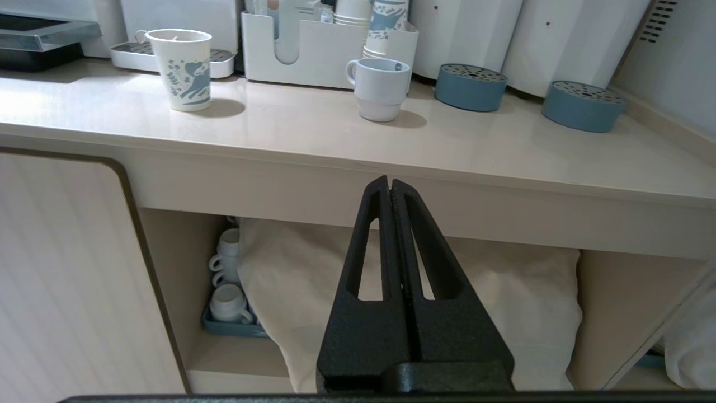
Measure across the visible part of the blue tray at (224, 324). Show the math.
Real span ≈ 12.4 cm
Endpoints: (202, 316), (258, 337)
Span in the image = √((258 − 202)² + (337 − 316)²) = 60 px
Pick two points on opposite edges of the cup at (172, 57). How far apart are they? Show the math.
Real span ≈ 10.2 cm
Endpoints: (171, 107), (173, 29)
Span in the image = √((173 − 171)² + (107 − 29)²) = 78 px
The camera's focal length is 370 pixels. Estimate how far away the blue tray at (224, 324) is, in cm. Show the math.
Depth = focal length × real span / span in the image = 370 × 12.4 / 60 = 76.5 cm
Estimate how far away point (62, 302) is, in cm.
56.1
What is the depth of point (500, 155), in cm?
48.3
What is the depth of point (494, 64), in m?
0.70
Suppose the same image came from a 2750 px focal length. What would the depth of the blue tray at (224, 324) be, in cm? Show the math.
Depth = focal length × real span / span in the image = 2750 × 12.4 / 60 = 568.3 cm
